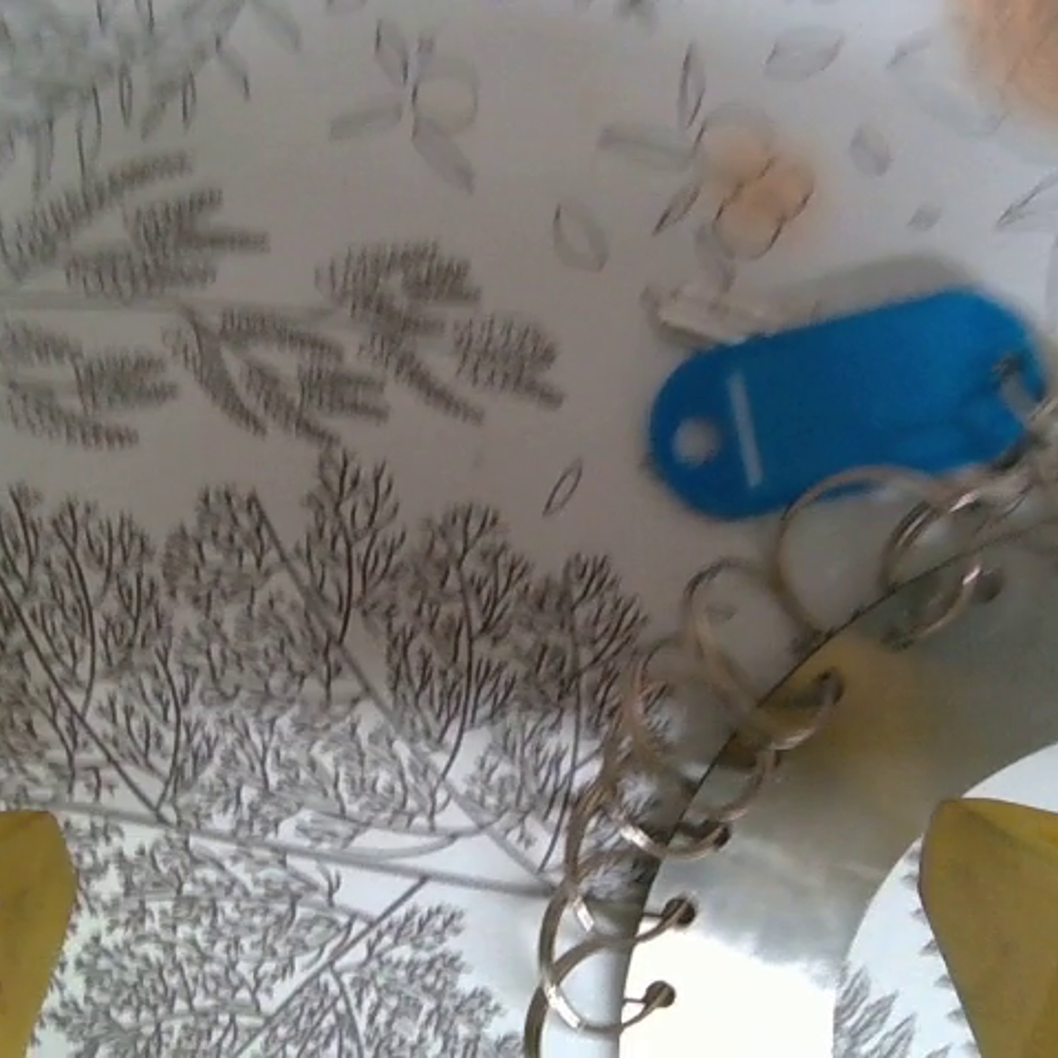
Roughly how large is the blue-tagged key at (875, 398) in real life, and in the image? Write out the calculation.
True size ≈ 5.0 cm
Opposite edges: (651, 454), (1038, 359)
Size in the image = √((1038 - 651)² + (454 - 359)²) = 398 px
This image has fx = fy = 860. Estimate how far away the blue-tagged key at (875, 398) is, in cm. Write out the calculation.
Distance from the camera = focal length × true size / size in the image = 860 × 5.0 / 398 = 10.8 cm
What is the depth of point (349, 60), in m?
0.107
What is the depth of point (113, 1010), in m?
0.113
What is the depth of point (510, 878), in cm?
11.3
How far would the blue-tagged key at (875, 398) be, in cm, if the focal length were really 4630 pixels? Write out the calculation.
Distance from the camera = focal length × true size / size in the image = 4630 × 5.0 / 398 = 58.2 cm
